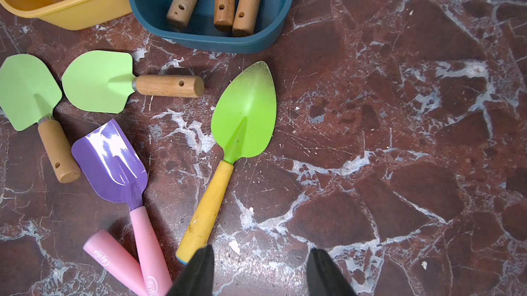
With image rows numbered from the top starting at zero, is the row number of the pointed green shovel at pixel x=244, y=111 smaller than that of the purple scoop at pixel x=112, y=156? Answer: yes
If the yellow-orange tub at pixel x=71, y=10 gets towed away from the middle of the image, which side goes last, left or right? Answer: right
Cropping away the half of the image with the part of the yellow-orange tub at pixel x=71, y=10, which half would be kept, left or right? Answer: right
